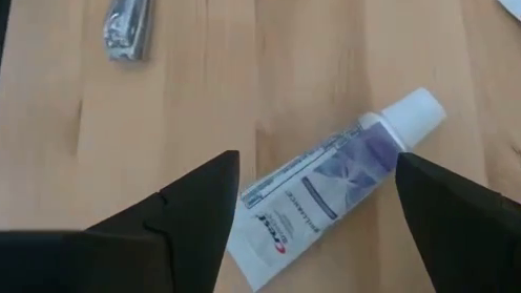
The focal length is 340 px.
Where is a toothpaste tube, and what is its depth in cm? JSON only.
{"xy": [329, 184], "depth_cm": 12.4}
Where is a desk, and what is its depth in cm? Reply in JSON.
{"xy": [306, 30], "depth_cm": 15.7}
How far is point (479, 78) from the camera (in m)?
0.138
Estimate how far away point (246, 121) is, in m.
0.153
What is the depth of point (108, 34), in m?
0.162
